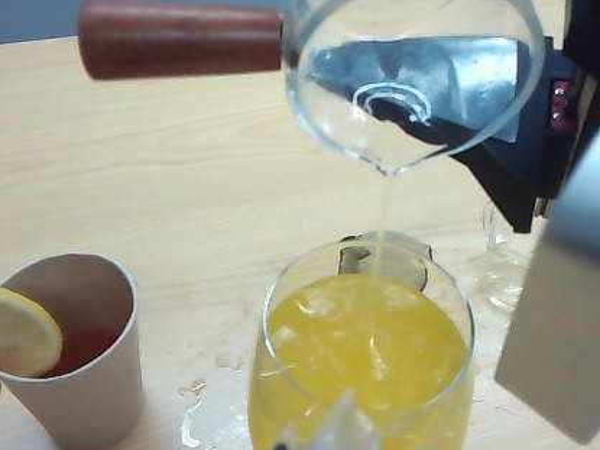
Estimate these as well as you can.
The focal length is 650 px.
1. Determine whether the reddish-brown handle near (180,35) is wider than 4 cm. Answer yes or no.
No
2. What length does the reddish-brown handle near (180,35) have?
4.5 cm
